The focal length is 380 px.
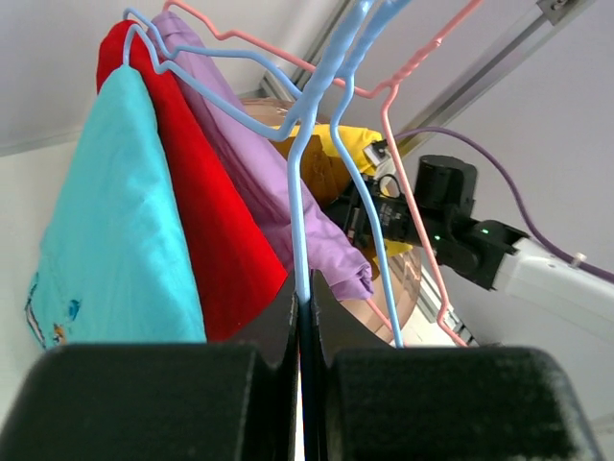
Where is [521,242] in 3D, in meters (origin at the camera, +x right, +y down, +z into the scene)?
(0.240, 0.010, 0.423)

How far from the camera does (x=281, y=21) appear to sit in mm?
643

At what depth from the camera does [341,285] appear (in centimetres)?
29.5

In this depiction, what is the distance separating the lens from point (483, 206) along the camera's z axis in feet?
2.310

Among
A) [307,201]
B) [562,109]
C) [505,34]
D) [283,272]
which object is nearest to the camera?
[283,272]

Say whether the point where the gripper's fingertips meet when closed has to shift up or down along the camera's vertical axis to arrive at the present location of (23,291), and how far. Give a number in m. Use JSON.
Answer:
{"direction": "down", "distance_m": 0.049}

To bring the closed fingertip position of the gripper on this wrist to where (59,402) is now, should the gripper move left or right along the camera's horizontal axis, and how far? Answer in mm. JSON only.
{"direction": "left", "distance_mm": 19}

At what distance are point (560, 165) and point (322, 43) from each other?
49.5cm

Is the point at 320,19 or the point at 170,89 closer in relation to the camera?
the point at 170,89

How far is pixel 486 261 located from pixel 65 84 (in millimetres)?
561

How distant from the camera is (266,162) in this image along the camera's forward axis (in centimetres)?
30.5

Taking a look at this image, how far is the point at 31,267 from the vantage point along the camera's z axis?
44.0cm

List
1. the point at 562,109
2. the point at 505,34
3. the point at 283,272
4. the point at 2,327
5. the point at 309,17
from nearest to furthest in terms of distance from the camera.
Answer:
the point at 283,272, the point at 2,327, the point at 505,34, the point at 562,109, the point at 309,17

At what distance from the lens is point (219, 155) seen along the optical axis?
0.303 meters

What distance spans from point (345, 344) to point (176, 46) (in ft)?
1.001

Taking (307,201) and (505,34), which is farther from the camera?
(505,34)

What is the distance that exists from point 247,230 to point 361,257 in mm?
97

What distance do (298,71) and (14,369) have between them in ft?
2.365

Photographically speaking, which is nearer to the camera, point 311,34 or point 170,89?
point 170,89

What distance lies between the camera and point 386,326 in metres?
0.561

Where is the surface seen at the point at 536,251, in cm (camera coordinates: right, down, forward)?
(25.1, 2.0, 41.2)

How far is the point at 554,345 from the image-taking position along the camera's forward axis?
727 millimetres

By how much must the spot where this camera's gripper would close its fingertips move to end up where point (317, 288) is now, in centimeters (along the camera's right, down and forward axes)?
(0.4, 0.0, -2.7)

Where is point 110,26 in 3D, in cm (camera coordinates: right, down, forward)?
(-23.6, -24.4, 43.8)

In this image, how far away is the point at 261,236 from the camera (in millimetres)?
266

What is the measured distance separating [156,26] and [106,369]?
34.7 cm

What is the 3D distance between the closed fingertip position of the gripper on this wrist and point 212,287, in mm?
141
